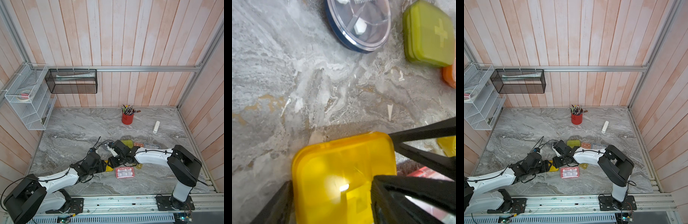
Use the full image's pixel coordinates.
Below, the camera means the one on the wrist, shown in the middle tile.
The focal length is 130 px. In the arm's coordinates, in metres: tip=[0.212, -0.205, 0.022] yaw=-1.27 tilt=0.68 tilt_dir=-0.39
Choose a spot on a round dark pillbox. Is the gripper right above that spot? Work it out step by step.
Round dark pillbox: pixel (359, 25)
Going straight down, the gripper lands at: (331, 185)
Offset right in the picture ≈ 0.026 m
Offset up in the picture ≈ 0.124 m
Picture right, in the arm's axes = (cos(yaw), sin(yaw)) = (cos(-1.27), sin(-1.27)) = (0.296, -0.955)
Picture up, in the arm's axes = (-sin(yaw), cos(yaw)) = (0.955, 0.296)
Move = offset right × picture right + offset up × picture up = 0.026 × (0.296, -0.955) + 0.124 × (0.955, 0.296) = (0.126, 0.012) m
New position = tip + move = (0.212, -0.205) + (0.126, 0.012) = (0.338, -0.193) m
Distance to move = √(0.126² + 0.012²) = 0.127 m
Lined up (within 0.02 m)? 0.127 ≥ 0.02, so no
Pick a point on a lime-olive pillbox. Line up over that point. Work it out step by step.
Lime-olive pillbox: pixel (429, 32)
Going straight down, the gripper lands at: (331, 185)
Offset right in the picture ≈ 0.129 m
Offset up in the picture ≈ 0.145 m
Picture right, in the arm's axes = (cos(yaw), sin(yaw)) = (cos(-1.27), sin(-1.27)) = (0.296, -0.955)
Picture up, in the arm's axes = (-sin(yaw), cos(yaw)) = (0.955, 0.296)
Move = offset right × picture right + offset up × picture up = 0.129 × (0.296, -0.955) + 0.145 × (0.955, 0.296) = (0.177, -0.080) m
New position = tip + move = (0.212, -0.205) + (0.177, -0.080) = (0.389, -0.285) m
Distance to move = √(0.177² + (-0.080)²) = 0.194 m
Lined up already (within 0.02 m)? 0.194 ≥ 0.02, so no
